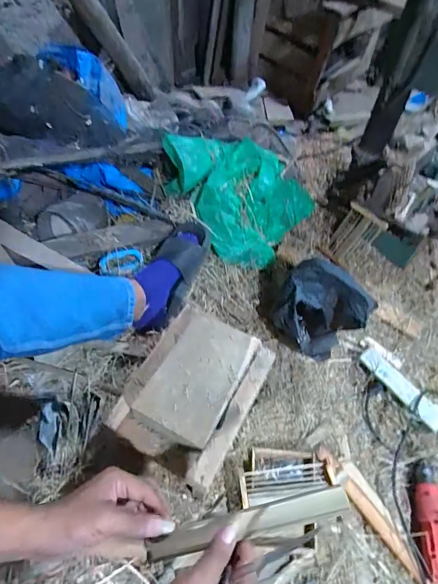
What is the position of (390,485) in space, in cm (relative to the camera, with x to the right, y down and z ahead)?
(33.4, 37.7, 73.6)

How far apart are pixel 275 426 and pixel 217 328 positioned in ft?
0.857

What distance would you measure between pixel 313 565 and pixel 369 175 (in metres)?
0.890

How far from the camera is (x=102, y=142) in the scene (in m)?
0.905

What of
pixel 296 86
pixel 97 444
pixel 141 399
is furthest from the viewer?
pixel 296 86

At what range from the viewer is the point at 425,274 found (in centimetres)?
100.6

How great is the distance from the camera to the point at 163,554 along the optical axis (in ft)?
1.304

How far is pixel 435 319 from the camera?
37.84 inches

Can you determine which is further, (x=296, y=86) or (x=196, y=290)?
(x=296, y=86)

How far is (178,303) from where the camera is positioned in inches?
32.51

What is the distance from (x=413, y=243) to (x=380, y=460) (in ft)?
1.666

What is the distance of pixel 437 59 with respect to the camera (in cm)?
75.1

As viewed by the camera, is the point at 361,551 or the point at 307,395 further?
the point at 307,395

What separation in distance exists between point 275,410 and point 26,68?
94.8 centimetres

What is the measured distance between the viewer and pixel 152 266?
854 mm

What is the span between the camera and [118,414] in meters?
0.598

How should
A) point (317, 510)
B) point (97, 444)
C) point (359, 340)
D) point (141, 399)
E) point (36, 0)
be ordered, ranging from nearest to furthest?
point (317, 510) → point (141, 399) → point (97, 444) → point (359, 340) → point (36, 0)

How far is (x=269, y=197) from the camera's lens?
0.935 m

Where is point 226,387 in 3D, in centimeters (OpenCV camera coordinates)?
(1.1, 14.9, 59.1)

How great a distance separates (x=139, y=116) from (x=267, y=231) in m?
0.602

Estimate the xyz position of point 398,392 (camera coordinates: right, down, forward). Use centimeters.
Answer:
(37.2, 20.7, 78.0)

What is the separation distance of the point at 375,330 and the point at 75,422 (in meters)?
0.693

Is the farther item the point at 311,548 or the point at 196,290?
the point at 196,290
